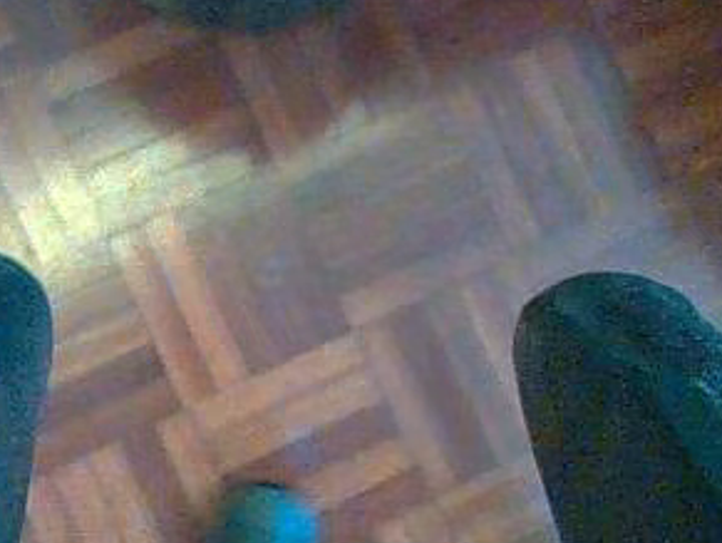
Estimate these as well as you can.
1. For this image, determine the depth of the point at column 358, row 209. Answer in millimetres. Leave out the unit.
672
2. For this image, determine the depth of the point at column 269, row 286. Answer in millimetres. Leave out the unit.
663
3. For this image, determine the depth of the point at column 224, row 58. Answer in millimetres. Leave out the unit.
659
